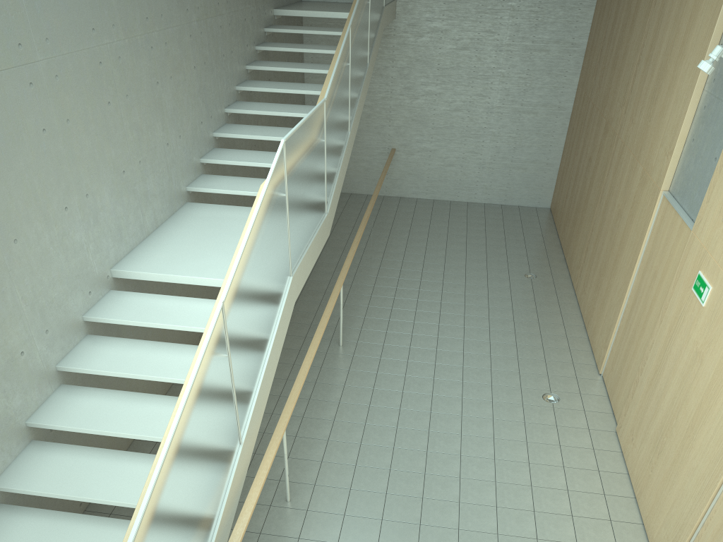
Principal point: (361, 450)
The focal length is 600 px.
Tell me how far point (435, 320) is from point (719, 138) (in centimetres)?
373

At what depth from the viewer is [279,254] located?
444 cm

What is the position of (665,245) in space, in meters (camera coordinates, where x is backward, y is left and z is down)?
(-5.42, -2.75, -1.85)

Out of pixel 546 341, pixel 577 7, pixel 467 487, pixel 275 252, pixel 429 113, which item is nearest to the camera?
pixel 275 252

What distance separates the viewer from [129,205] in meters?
5.22

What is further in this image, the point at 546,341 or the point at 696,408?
the point at 546,341

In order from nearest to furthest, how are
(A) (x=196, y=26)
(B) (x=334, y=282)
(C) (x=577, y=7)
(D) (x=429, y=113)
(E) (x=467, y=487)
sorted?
(E) (x=467, y=487) < (A) (x=196, y=26) < (B) (x=334, y=282) < (C) (x=577, y=7) < (D) (x=429, y=113)

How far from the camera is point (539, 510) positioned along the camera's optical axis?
205 inches

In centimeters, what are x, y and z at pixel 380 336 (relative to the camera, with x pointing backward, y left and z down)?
(-747, -23, -142)

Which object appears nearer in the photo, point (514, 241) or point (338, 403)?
point (338, 403)

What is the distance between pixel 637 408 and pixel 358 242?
3.96 m

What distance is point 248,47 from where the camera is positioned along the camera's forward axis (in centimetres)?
766

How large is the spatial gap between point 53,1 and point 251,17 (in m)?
4.54

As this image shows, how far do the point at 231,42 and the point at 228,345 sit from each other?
18.3 feet

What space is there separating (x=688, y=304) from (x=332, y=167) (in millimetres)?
3625

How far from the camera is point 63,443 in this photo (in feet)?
15.2

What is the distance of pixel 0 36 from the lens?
11.6 ft

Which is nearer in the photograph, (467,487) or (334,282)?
(467,487)

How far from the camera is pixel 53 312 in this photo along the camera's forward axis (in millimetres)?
4344

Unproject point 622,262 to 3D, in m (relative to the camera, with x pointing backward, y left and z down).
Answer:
(-6.53, -2.84, -2.04)

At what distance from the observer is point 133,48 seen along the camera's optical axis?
499 cm

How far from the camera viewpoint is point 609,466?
5.69 meters

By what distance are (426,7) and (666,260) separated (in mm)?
7211
